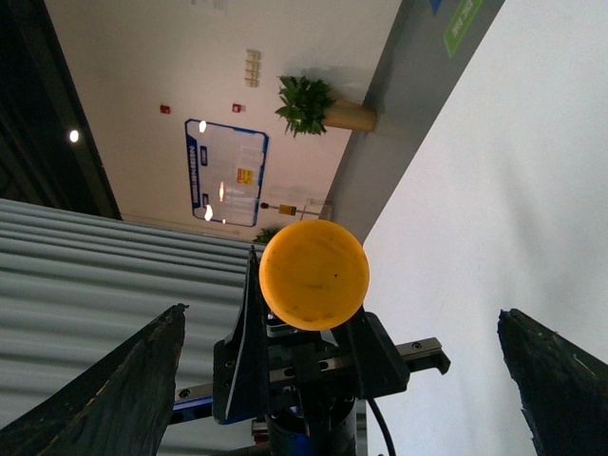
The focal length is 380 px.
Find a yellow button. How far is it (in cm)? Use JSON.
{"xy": [313, 265], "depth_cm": 12.9}
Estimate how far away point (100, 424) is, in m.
0.064
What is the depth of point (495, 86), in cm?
44.5
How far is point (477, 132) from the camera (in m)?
0.472
